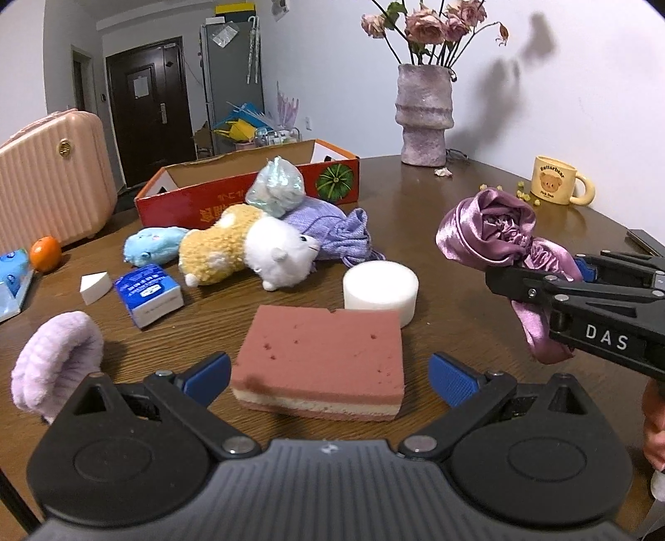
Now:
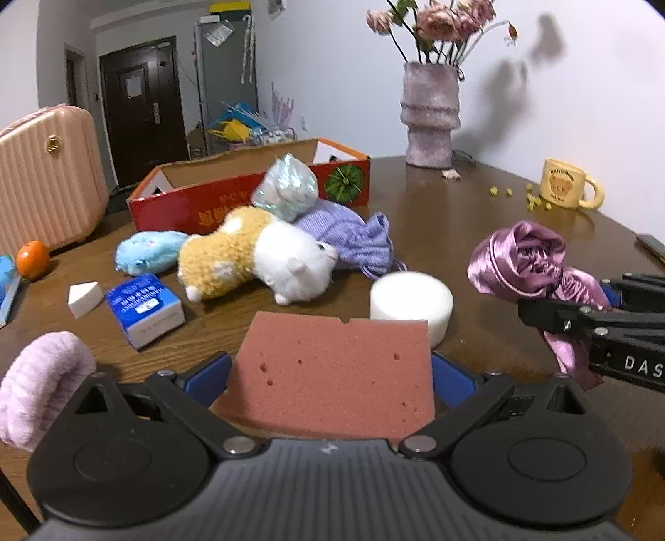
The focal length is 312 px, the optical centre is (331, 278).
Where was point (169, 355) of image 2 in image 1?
[169, 333]
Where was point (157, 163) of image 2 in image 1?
[163, 164]
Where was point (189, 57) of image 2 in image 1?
[195, 58]
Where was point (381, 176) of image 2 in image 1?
[373, 175]
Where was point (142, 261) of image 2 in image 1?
[148, 253]
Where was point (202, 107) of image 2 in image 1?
[209, 107]
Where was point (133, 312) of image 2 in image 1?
[138, 296]
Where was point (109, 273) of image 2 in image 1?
[117, 264]
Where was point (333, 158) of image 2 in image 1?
[327, 158]
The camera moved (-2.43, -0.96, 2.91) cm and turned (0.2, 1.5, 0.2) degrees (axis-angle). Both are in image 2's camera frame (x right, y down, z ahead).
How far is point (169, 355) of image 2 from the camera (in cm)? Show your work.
Match in image 1: (169, 333)
Lens distortion: too large to triangulate
Estimated depth ≈ 21.0 cm
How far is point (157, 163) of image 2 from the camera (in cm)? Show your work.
Match in image 1: (163, 164)
Lens distortion: too large to triangulate
Estimated depth ≈ 390.4 cm
